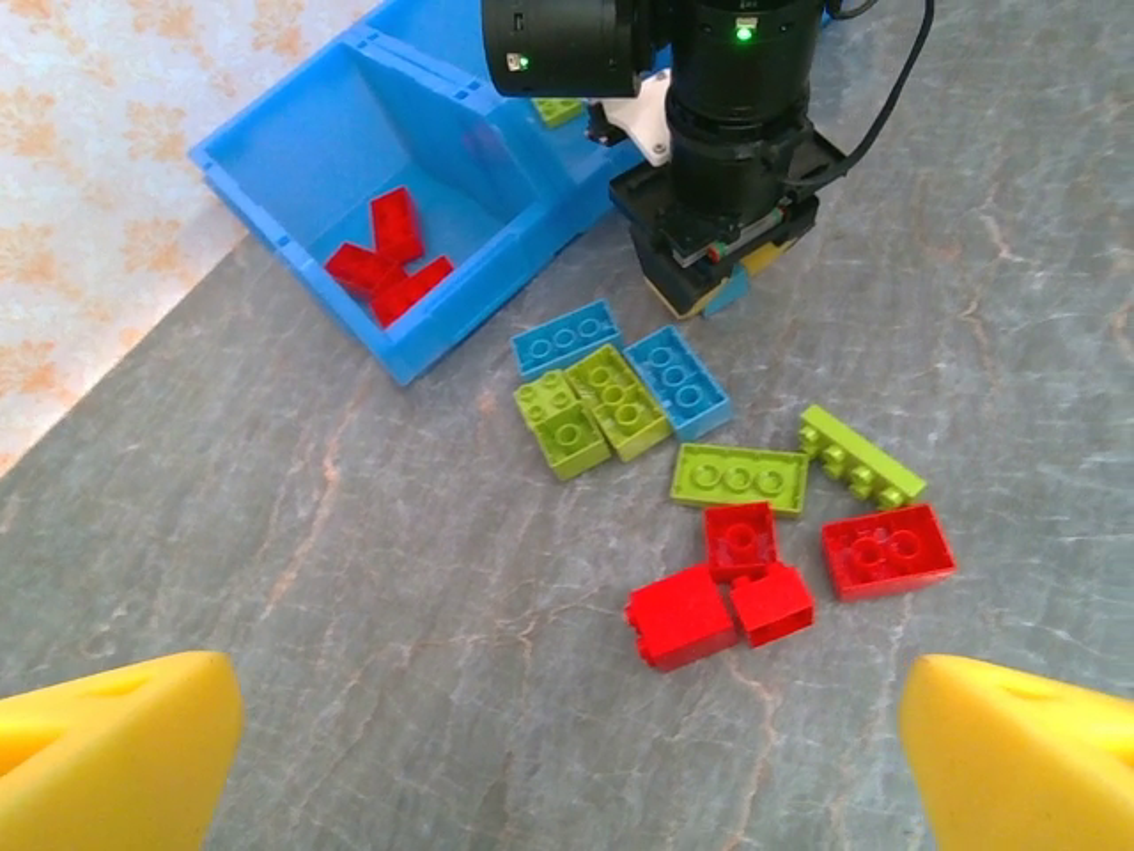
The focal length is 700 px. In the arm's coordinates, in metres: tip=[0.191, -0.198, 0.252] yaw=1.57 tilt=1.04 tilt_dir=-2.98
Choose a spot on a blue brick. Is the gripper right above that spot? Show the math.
Blue brick: pixel (695, 399)
Going straight down, the gripper lands at: (729, 810)
Error right in the image ≈ 0.009 m, ignoring height (the point only appears left of the landing spot because of the viewpoint)
Error up in the image ≈ 0.196 m
Image right, in the arm's axes = (cos(yaw), sin(yaw)) = (cos(1.57), sin(1.57)) = (0.001, 1.000)
Image up, in the arm's axes = (-sin(yaw), cos(yaw)) = (-1.000, 0.001)
Move = error right × image right + error up × image up = 0.009 × (0.001, 1.000) + 0.196 × (-1.000, 0.001) = (-0.196, 0.009) m
New position = tip + move = (0.191, -0.198) + (-0.196, 0.009) = (-0.005, -0.189) m
Length of the move = √((-0.196)² + 0.009²) = 0.196 m
Lined up (within 0.02 m)? 0.196 ≥ 0.02, so no
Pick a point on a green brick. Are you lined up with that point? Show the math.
Green brick: pixel (847, 456)
Going straight down, the gripper lands at: (729, 810)
Error right in the image ≈ 0.076 m
Error up in the image ≈ 0.142 m
Image right, in the arm's axes = (cos(yaw), sin(yaw)) = (cos(1.57), sin(1.57)) = (0.001, 1.000)
Image up, in the arm's axes = (-sin(yaw), cos(yaw)) = (-1.000, 0.001)
Move = error right × image right + error up × image up = 0.076 × (0.001, 1.000) + 0.142 × (-1.000, 0.001) = (-0.142, 0.076) m
New position = tip + move = (0.191, -0.198) + (-0.142, 0.076) = (0.049, -0.122) m
Length of the move = √((-0.142)² + 0.076²) = 0.161 m
Lined up (within 0.02 m)? 0.161 ≥ 0.02, so no
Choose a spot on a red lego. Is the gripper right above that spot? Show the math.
Red lego: pixel (892, 550)
Going straight down, the gripper lands at: (729, 810)
Error right in the image ≈ 0.085 m
Error up in the image ≈ 0.096 m
Image right, in the arm's axes = (cos(yaw), sin(yaw)) = (cos(1.57), sin(1.57)) = (0.001, 1.000)
Image up, in the arm's axes = (-sin(yaw), cos(yaw)) = (-1.000, 0.001)
Move = error right × image right + error up × image up = 0.085 × (0.001, 1.000) + 0.096 × (-1.000, 0.001) = (-0.096, 0.085) m
New position = tip + move = (0.191, -0.198) + (-0.096, 0.085) = (0.095, -0.113) m
Length of the move = √((-0.096)² + 0.085²) = 0.128 m
Lined up (within 0.02 m)? 0.128 ≥ 0.02, so no
